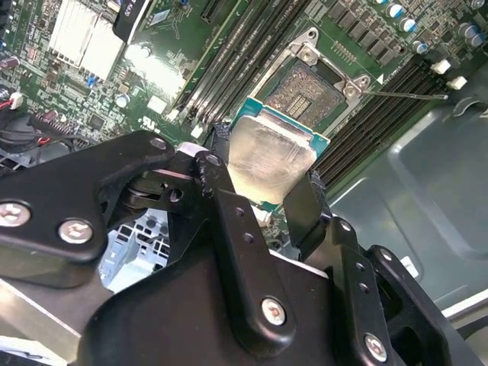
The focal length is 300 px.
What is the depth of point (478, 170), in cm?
19.5
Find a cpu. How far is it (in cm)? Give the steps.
Location: (271, 156)
Endpoints: (229, 135), (301, 176)
Span in the image = √((301 - 229)² + (176 - 135)²) = 83 px
Actual span ≈ 4.1 cm
Depth = focal length × actual span / span in the image = 300 × 4.1 / 83 = 14.8 cm
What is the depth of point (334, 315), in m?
0.08
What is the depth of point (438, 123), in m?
0.24
